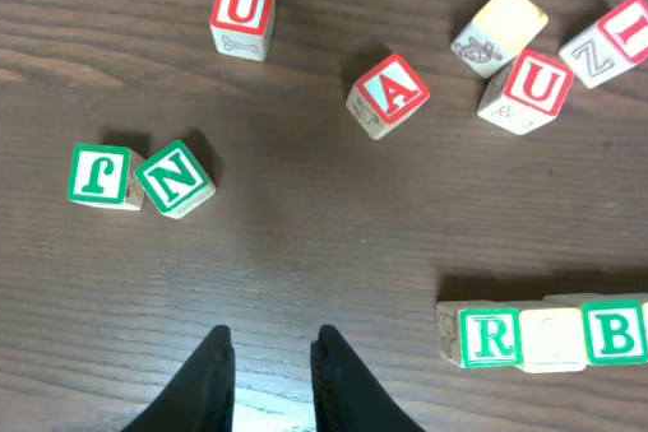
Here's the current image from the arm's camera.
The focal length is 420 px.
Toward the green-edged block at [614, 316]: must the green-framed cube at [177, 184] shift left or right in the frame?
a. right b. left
a
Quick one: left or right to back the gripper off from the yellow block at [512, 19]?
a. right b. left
b
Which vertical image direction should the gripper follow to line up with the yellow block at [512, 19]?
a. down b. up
b
